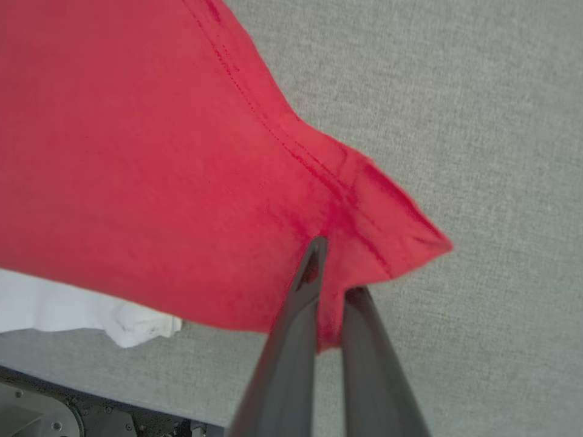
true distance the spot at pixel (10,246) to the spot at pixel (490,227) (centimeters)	24.1
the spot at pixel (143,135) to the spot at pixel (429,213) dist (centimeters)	14.7
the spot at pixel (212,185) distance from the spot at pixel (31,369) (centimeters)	14.5
